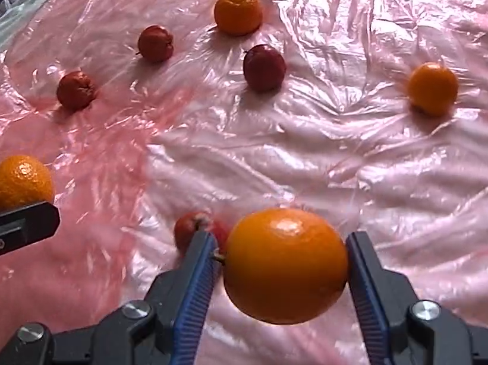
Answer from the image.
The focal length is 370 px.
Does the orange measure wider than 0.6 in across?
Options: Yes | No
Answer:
Yes
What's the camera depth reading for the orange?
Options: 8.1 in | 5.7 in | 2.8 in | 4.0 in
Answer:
4.0 in
